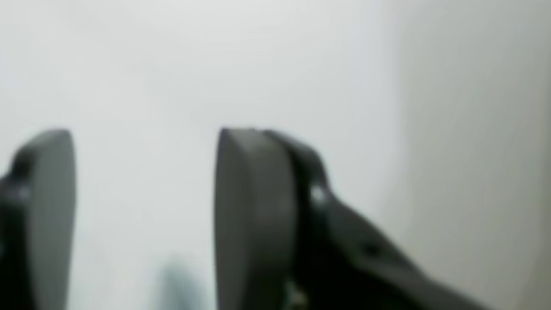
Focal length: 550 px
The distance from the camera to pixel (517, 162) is 176 millimetres.
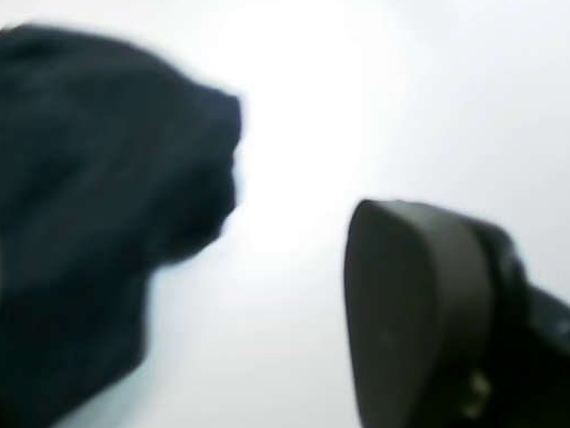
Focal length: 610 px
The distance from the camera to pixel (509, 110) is 437 millimetres.
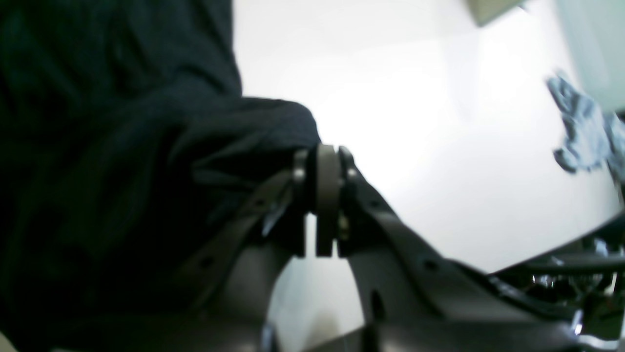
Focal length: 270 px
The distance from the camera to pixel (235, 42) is 234 millimetres.
